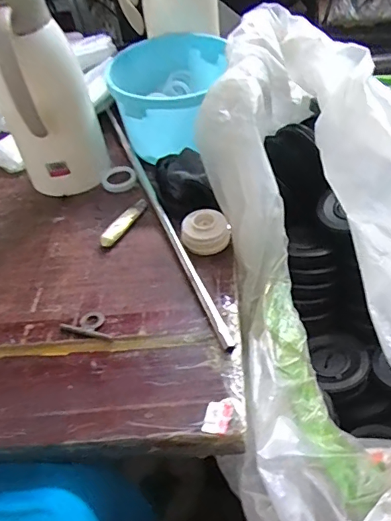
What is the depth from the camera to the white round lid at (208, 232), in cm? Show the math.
Opposite edges: (180, 232), (231, 232)
Actual size parallel to the image plane ~ 6.8 cm
Size in the image = 231 - 180 = 51 px
Focal length ~ 460 px
Distance from the camera = focal length * actual size / size in the image = 460 * 6.8 / 51 = 61.3 cm
